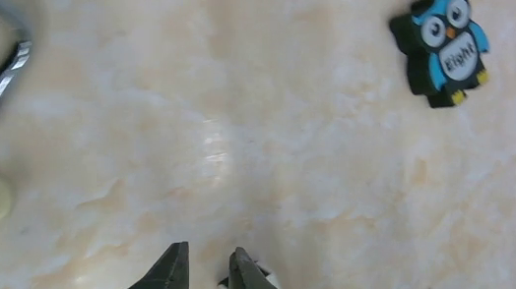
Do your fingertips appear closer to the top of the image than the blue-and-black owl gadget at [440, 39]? No.
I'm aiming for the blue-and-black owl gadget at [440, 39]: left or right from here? Relative to the end effector, the blue-and-black owl gadget at [440, 39] falls on the right.
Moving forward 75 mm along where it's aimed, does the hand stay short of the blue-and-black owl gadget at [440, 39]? yes
